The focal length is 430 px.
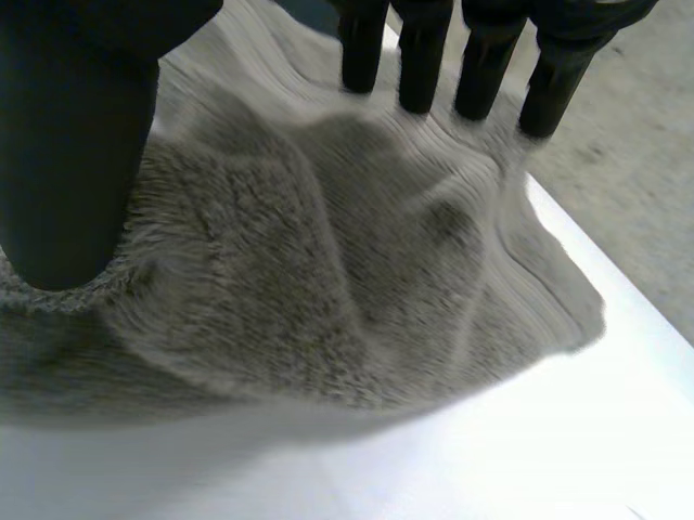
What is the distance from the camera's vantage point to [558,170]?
1.897 feet

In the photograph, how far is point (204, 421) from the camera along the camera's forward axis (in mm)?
140

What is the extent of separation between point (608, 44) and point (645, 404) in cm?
42.4

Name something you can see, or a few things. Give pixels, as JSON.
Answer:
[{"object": "grey towel", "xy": [315, 282]}]

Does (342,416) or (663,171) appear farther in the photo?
(663,171)

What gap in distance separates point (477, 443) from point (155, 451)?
143 millimetres

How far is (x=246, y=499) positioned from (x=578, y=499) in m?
0.18

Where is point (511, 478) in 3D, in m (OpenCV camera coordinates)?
(0.079, 0.104, 0.199)

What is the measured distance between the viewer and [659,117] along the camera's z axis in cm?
50.0

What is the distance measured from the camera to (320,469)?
15.0 cm

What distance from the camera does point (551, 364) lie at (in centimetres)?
27.8

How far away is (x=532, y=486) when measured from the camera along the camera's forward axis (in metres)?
0.20

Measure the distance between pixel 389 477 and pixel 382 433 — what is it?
1.6cm

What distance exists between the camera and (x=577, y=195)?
57.1cm

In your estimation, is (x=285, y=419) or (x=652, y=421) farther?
(x=652, y=421)

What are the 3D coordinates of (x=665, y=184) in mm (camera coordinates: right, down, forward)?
(390, -87, 512)

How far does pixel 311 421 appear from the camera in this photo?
160 millimetres

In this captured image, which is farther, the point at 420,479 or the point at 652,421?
the point at 652,421
